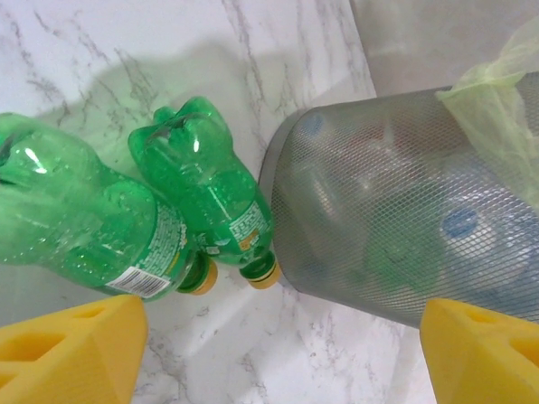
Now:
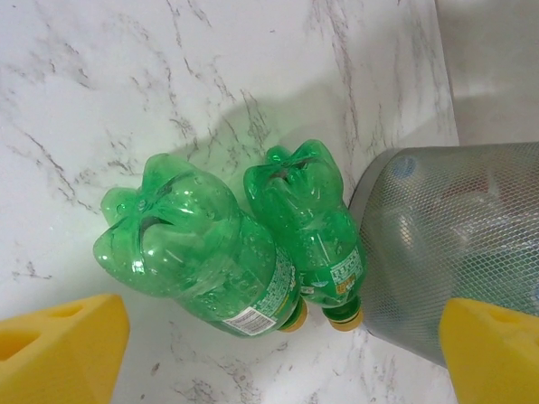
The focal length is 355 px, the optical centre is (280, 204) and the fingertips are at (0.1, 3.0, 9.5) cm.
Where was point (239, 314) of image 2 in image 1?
[121, 276]
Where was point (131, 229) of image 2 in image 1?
out of view
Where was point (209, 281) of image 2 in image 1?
[71, 241]
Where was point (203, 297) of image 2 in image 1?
[73, 261]
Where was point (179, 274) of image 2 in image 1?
[30, 235]
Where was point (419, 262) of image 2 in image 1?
[332, 214]
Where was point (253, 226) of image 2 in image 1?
[127, 185]
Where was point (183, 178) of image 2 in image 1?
[24, 135]
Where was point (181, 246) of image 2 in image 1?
[29, 206]
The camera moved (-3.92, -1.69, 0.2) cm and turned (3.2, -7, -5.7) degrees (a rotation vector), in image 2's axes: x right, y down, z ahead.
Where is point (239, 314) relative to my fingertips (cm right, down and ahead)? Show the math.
Match in image 1: (121, 276)
Lens distortion: small
Without the rotation = (121, 276) rotated by (-3.2, 7, 5.7) degrees = (162, 279)
Disparity in x = 162 − 239 = -77 px
Pixels from centre = 162 − 280 = -118 px
Depth = (focal length × move right − pixels from centre × move ahead) ÷ disparity = (355 × (-3.92) − (-118) × 0.2) ÷ (-77) = (-1391.6 − (-23.6)) ÷ (-77) = -1368 ÷ (-77) = 17.8 cm
Right of the camera = (x − centre x) × depth ÷ focal length = (239 − 280) × 17.8 ÷ 355 = -2.1 cm
Down from the camera = (y − centre y) × depth ÷ focal length = (314 − 204) × 17.8 ÷ 355 = 5.5 cm
Offset = (right, down, depth) − fingertips = (-2.1, 5.5, 17.8) − (0.1, 3.0, 9.5) = (-2.2, 2.5, 8.3) cm
Between the fingers? no
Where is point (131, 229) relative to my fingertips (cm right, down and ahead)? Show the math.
Match in image 1: out of view, so can't triangulate
Depth by eye ≈ 14.2 cm
Right of the camera = (x − centre x) × depth ÷ focal length = (131 − 280) × 14.2 ÷ 355 = -6.0 cm
Down from the camera = (y − centre y) × depth ÷ focal length = (229 − 204) × 14.2 ÷ 355 = 1.0 cm
Offset = (right, down, depth) − fingertips = (-6.0, 1.0, 14.2) − (0.1, 3.0, 9.5) = (-6.1, -2.0, 4.7) cm
Between the fingers? no
